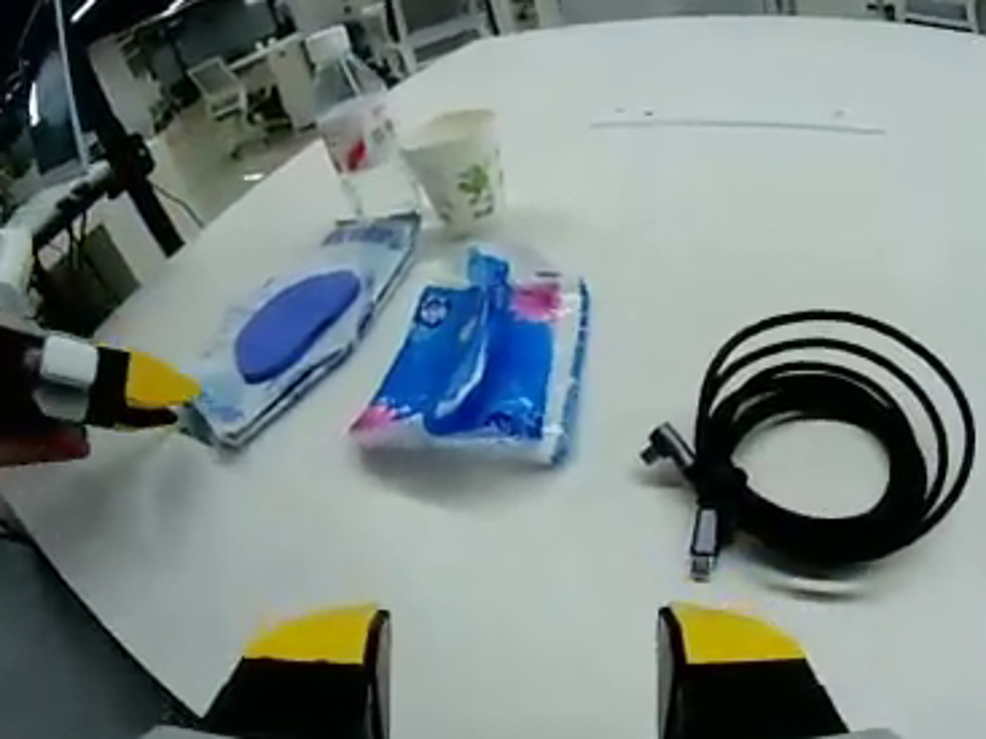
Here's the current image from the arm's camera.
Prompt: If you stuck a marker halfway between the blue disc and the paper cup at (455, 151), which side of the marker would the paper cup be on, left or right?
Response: Right.

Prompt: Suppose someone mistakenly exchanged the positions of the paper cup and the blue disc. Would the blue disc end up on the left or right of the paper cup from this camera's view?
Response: Right.

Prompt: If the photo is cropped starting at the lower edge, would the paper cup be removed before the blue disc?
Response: No.

